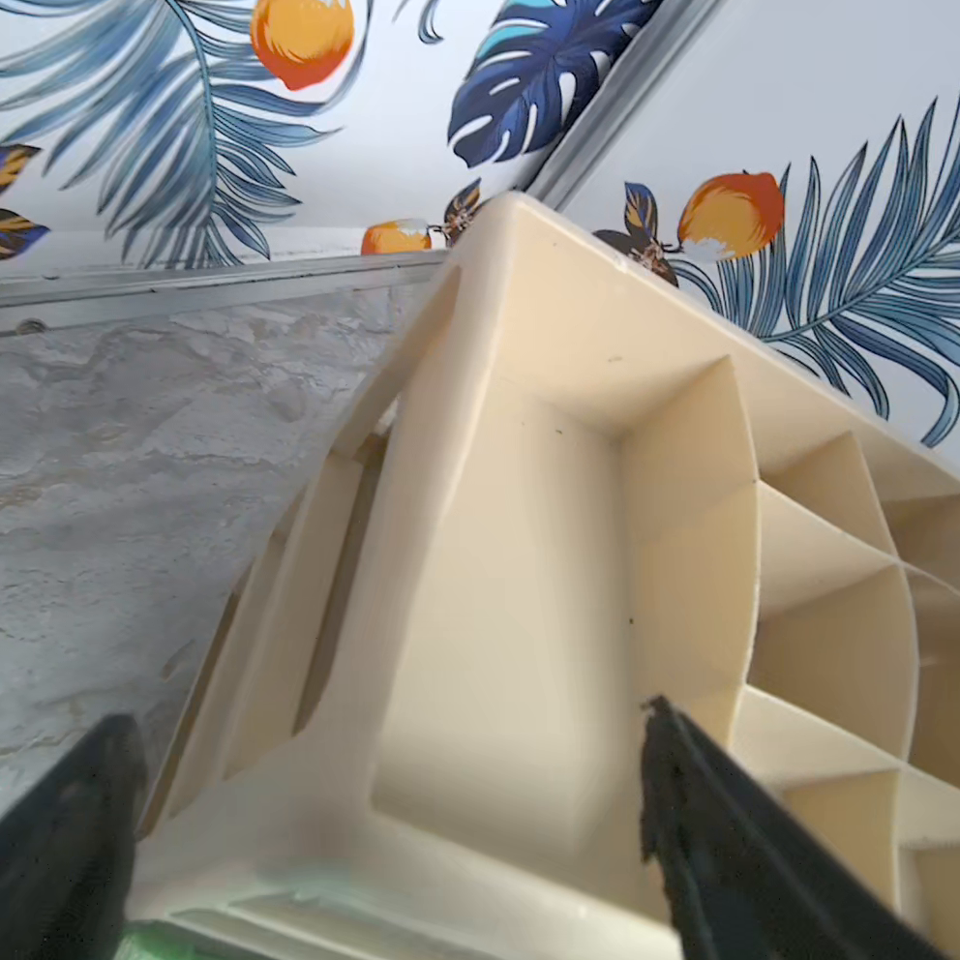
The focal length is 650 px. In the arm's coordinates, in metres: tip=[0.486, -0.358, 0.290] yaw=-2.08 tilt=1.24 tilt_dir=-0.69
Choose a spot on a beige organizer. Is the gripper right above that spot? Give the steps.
Beige organizer: pixel (621, 518)
Where the gripper would land: (328, 789)
Error right in the image: about 0.107 m
Error up in the image: about 0.088 m
Image right, in the arm's axes = (cos(yaw), sin(yaw)) = (cos(-2.08), sin(-2.08)) = (-0.487, -0.873)
Image up, in the arm's axes = (-sin(yaw), cos(yaw)) = (0.873, -0.487)
Move = error right * image right + error up * image up = 0.107 * (-0.487, -0.873) + 0.088 * (0.873, -0.487) = (0.025, -0.136) m
Goal = tip + move = (0.486, -0.358) + (0.025, -0.136) = (0.511, -0.494) m
Length of the move = sqrt(0.025^2 + (-0.136)^2) = 0.138 m
Lined up (within 0.02 m)? 0.138 >= 0.02, so no
